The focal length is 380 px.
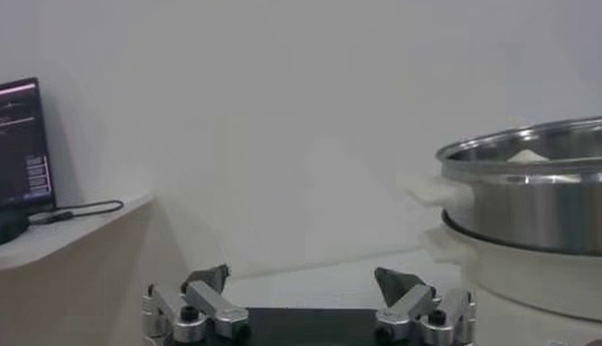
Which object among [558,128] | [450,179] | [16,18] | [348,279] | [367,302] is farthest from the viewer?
[16,18]

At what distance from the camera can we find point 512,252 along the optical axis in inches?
12.87

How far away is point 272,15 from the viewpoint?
69.4 centimetres

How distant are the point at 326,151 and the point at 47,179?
0.537 m

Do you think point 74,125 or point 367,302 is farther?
point 74,125

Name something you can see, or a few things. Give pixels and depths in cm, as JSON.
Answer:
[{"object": "steamer", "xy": [550, 216], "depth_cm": 29.8}]

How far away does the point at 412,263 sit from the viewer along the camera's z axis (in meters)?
0.669

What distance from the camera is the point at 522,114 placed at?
690 mm

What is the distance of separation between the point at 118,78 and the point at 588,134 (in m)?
0.766

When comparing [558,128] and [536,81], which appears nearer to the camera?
[558,128]

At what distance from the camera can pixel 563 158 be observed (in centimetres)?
48.4

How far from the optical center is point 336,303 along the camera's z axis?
1.917ft

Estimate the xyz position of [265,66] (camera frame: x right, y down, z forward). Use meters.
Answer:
(-0.067, -0.198, 0.705)

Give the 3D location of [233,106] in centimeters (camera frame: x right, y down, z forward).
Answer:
(-12.9, -12.6, 71.6)

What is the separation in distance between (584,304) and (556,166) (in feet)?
0.366

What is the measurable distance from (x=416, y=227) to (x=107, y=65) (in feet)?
2.214

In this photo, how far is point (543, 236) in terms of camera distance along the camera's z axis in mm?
305

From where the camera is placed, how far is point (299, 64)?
70.2 centimetres
